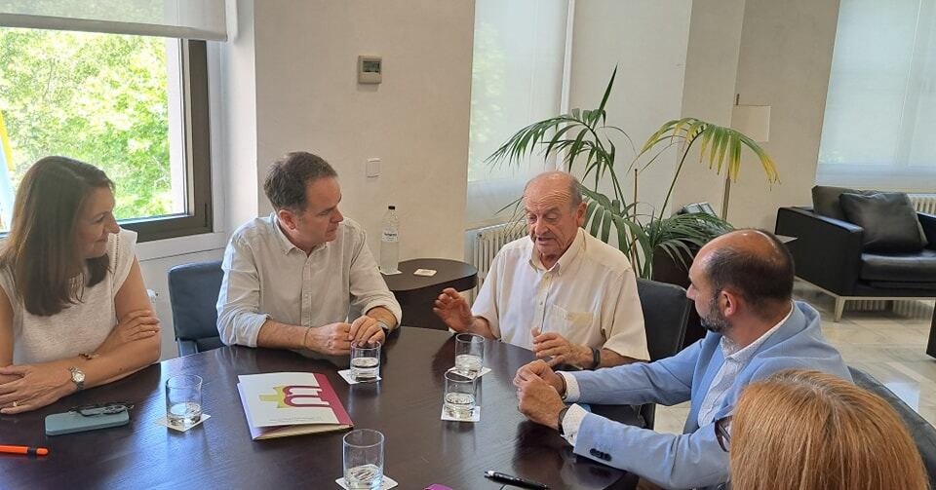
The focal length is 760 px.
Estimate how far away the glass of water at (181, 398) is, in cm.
164.4
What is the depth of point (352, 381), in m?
1.926
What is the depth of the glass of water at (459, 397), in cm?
175.4
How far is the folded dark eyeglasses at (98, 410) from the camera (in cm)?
163.7
